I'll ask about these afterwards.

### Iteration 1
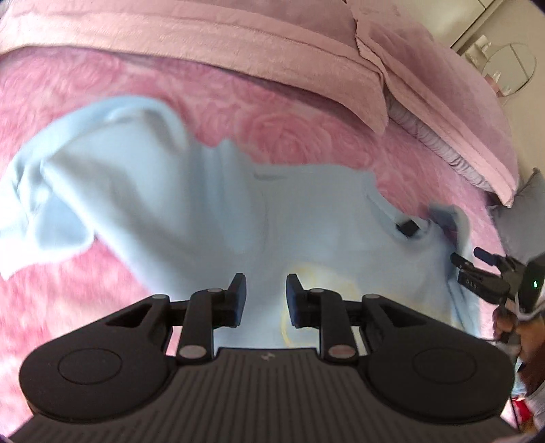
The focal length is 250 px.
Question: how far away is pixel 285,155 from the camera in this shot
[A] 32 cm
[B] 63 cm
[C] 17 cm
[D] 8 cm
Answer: [A]


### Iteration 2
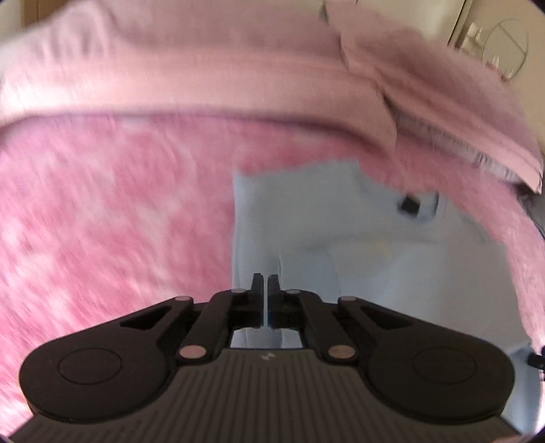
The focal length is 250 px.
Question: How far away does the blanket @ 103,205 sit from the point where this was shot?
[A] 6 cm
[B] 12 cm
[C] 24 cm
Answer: [C]

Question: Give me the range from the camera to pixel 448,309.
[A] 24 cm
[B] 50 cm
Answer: [A]

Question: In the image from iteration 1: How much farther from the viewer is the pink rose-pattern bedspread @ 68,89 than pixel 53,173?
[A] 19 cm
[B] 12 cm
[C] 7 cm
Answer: [C]

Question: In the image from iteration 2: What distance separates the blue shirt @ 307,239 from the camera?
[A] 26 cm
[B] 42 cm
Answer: [A]


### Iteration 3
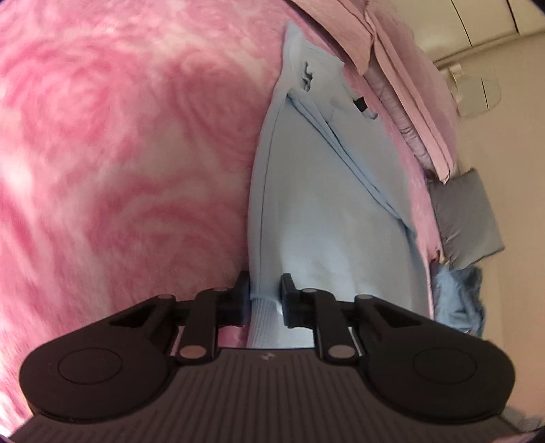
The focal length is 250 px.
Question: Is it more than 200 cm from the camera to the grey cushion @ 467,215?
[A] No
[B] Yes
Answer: [A]

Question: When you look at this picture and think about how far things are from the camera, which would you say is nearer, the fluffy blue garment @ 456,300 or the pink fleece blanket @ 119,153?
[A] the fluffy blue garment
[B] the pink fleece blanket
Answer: [B]

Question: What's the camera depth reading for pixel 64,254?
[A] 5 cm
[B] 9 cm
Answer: [B]

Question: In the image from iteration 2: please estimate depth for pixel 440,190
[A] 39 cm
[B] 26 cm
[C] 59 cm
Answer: [A]


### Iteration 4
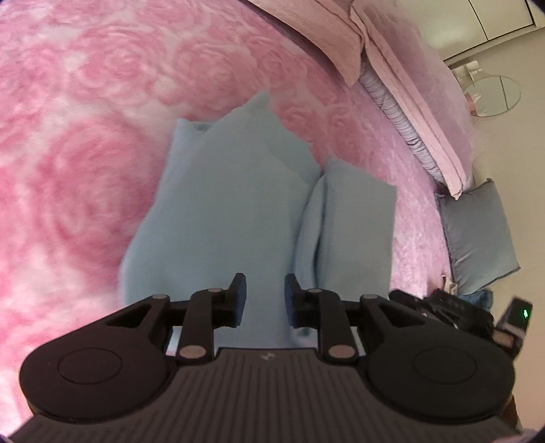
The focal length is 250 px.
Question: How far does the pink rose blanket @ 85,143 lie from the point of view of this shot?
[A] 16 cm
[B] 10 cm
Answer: [A]

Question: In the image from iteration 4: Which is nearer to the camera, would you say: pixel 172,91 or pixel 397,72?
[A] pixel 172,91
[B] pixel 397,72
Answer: [A]

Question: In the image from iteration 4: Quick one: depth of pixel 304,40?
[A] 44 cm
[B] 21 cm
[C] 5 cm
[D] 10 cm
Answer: [A]

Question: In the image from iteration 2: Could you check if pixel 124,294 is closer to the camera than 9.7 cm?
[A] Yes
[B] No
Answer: [B]

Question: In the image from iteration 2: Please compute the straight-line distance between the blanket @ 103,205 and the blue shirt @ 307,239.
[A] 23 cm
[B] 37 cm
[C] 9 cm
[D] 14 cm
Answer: [A]

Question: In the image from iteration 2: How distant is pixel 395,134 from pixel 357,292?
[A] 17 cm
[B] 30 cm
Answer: [B]

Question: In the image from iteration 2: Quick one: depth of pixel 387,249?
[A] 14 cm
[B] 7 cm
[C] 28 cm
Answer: [C]

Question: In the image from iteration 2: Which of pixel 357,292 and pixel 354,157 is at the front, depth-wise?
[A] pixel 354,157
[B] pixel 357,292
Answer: [B]

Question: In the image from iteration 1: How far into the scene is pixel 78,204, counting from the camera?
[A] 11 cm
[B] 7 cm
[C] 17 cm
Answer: [C]

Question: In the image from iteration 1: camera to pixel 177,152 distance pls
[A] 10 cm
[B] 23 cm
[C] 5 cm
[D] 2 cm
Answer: [B]

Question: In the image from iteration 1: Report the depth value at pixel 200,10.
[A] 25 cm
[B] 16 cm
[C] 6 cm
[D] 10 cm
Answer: [A]

